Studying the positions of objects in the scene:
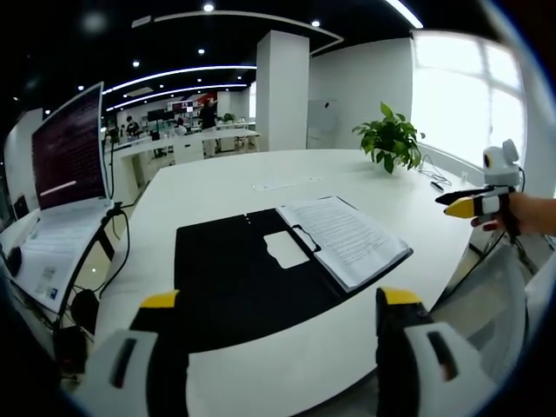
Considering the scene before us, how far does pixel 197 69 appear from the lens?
338.5 cm

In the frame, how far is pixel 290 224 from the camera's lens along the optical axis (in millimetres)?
424

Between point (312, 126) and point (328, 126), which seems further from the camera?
point (312, 126)

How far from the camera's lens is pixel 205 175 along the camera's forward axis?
0.77 m

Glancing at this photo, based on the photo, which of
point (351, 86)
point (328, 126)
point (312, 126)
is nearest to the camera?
point (351, 86)

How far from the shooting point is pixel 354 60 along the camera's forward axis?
7.326 ft

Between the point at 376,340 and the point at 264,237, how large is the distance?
0.988 feet

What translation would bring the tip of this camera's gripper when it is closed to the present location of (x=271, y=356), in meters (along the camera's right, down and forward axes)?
(-0.015, 0.129, 0.060)

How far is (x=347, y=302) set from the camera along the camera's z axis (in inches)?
9.74

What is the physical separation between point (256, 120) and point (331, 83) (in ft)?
5.39

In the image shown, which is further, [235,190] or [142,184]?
[142,184]

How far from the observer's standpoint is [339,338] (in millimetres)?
194

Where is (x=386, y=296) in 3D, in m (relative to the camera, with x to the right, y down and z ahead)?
(0.064, 0.053, 0.087)

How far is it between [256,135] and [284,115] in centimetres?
68.9

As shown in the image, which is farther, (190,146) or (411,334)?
(190,146)

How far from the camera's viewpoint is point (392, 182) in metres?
0.74

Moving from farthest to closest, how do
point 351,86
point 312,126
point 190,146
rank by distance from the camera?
point 312,126, point 351,86, point 190,146

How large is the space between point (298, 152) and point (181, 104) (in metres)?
4.42

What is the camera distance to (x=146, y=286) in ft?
0.81

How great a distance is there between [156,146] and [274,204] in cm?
229.0

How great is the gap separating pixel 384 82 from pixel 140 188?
4.25 m

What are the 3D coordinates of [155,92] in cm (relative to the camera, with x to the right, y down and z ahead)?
(-431.2, -399.0, 423.5)

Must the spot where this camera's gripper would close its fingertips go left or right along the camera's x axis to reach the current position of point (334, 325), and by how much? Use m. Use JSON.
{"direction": "right", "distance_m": 0.073}

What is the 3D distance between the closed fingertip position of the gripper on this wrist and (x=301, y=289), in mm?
179

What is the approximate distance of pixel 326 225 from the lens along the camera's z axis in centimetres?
41.5

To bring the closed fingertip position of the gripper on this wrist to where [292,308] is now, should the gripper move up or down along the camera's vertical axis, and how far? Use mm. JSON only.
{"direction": "down", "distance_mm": 91}

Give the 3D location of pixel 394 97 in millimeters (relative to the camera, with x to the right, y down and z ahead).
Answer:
(1638, -1581, 1878)
